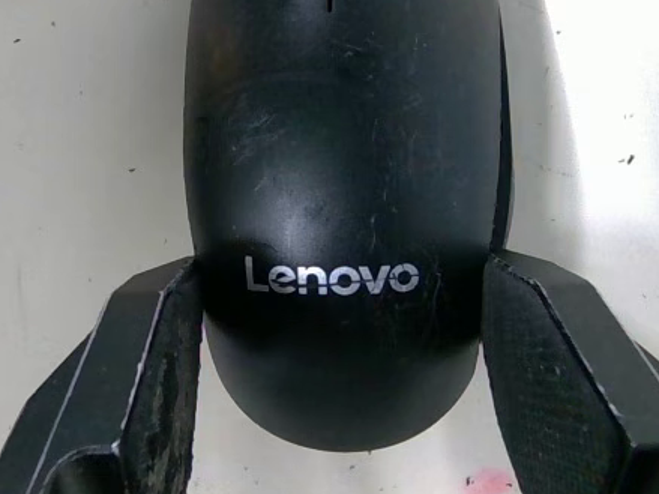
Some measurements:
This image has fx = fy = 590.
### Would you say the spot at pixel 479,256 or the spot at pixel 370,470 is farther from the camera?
The spot at pixel 370,470.

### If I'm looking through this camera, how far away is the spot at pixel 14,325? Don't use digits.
Twelve centimetres.

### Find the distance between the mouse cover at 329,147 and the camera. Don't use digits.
Nine centimetres.

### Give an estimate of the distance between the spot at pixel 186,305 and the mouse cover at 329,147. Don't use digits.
Three centimetres.

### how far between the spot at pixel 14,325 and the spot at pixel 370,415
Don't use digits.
Eight centimetres.

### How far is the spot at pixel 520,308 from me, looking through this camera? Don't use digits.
Eight centimetres.

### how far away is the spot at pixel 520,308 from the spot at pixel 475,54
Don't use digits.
Four centimetres.

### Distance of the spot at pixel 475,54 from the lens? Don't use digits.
Ten centimetres.

